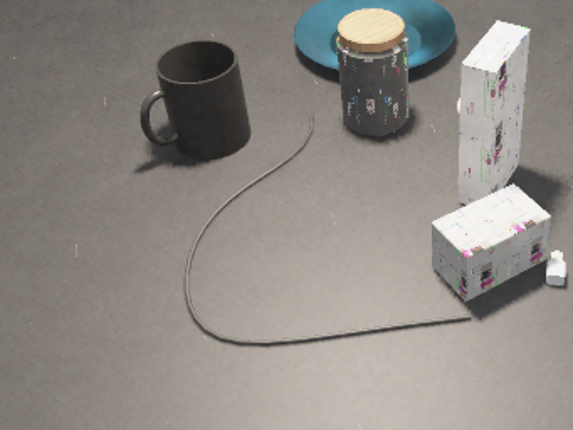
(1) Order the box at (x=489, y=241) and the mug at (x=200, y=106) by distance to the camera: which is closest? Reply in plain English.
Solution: Closer: the box
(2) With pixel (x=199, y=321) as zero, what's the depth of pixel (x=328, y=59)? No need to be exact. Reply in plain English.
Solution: Roughly 296 mm farther from the camera.
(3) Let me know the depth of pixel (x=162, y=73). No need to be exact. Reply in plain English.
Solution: Around 986 mm.
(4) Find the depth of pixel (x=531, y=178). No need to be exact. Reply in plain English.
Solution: It's about 919 mm away.
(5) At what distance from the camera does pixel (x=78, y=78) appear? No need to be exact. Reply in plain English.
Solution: 1165 mm or so.
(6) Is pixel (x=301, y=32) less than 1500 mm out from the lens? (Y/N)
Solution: Y
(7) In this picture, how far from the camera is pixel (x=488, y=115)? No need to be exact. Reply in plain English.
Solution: I'd say 804 mm.
